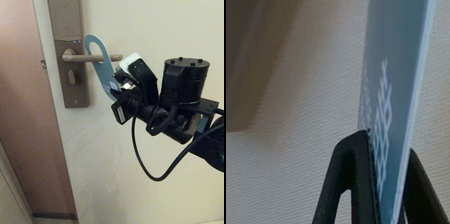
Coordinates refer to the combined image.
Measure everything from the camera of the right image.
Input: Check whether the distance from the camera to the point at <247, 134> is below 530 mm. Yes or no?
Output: yes
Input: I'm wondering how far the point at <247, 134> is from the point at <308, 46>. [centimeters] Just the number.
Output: 5.3
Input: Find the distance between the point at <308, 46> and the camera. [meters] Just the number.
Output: 0.186
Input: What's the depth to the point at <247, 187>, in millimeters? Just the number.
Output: 227
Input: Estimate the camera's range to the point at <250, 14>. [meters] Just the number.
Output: 0.168
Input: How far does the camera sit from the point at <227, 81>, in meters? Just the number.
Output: 0.184
